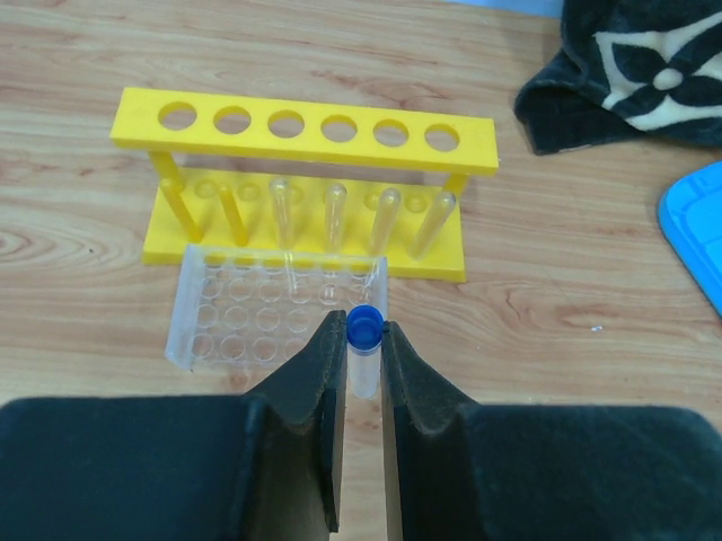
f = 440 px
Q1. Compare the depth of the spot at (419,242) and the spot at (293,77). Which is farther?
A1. the spot at (293,77)

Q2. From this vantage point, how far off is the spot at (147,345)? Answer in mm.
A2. 292 millimetres

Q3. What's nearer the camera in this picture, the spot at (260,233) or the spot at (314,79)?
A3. the spot at (260,233)

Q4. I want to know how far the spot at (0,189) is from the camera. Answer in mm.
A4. 324 millimetres

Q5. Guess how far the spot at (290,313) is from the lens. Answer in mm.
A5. 308 millimetres

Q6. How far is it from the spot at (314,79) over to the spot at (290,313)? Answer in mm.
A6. 225 millimetres

